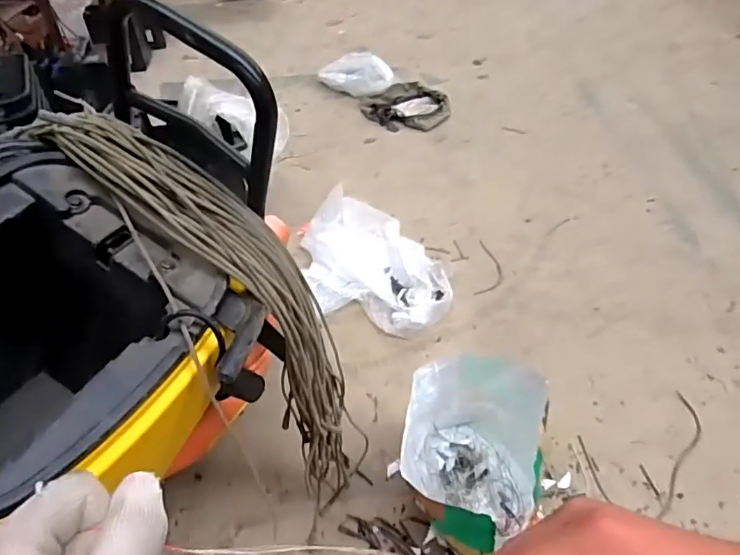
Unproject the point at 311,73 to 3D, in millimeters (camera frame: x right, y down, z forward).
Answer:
(-230, -789, 2085)

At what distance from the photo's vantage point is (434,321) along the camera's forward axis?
1.170 metres

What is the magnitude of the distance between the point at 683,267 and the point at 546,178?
0.466 meters

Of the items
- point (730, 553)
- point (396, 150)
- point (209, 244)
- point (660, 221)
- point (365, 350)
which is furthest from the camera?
point (396, 150)

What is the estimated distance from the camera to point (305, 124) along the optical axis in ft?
6.016

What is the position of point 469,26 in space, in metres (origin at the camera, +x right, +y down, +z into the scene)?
(0.423, -1.078, 2.338)

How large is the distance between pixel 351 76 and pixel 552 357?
129.8 centimetres

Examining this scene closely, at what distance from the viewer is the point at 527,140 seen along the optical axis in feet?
5.618

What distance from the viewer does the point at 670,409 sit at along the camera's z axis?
1016 mm

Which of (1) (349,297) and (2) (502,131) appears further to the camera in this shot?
(2) (502,131)

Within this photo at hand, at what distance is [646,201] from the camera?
4.719 ft

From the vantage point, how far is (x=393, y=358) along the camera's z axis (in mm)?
1100

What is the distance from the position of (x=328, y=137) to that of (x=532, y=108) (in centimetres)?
67.9

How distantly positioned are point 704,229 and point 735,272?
0.148 metres

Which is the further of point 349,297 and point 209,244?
point 349,297

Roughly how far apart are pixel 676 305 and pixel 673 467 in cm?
40.0

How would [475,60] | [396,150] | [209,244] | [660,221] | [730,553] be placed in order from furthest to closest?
[475,60], [396,150], [660,221], [209,244], [730,553]

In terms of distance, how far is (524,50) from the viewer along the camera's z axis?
2093mm

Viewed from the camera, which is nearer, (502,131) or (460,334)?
(460,334)

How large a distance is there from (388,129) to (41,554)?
166.5cm

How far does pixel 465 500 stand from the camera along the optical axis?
854 millimetres

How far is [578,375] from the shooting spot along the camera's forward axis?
1057 mm

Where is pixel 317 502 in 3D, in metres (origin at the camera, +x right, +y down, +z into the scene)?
(-0.087, 0.368, 0.882)
